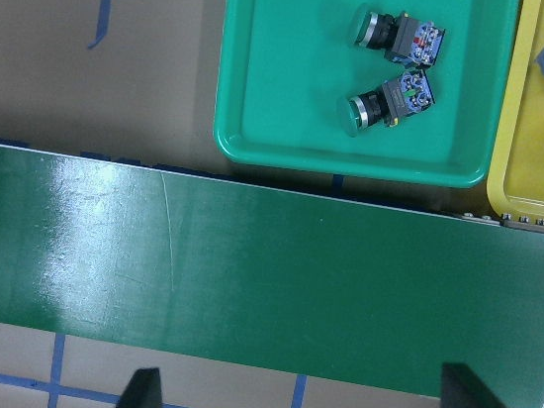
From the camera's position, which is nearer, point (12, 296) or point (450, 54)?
point (12, 296)

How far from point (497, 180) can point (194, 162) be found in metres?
0.276

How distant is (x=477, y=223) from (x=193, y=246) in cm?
23.1

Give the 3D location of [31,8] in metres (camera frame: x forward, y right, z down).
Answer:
(0.435, -0.229, -0.186)

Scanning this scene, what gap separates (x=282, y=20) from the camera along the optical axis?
42.9 centimetres

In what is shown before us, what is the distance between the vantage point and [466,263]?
1.229ft

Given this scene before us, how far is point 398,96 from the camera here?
40.5cm

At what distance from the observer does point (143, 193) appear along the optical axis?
378mm

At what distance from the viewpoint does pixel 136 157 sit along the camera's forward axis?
1.459ft

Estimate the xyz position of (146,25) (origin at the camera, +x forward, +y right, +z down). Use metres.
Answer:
(0.434, -0.118, -0.168)

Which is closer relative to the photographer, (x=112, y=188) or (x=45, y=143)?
(x=112, y=188)

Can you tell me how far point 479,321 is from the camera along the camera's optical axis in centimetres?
37.9

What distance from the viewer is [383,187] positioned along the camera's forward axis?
17.40 inches

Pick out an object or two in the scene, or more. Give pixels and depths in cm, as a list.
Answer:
- green tray (282, 72): 43.4 cm

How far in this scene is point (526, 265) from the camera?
0.374 meters

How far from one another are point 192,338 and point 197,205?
113mm

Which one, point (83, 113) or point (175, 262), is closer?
point (175, 262)

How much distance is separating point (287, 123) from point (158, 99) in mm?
125
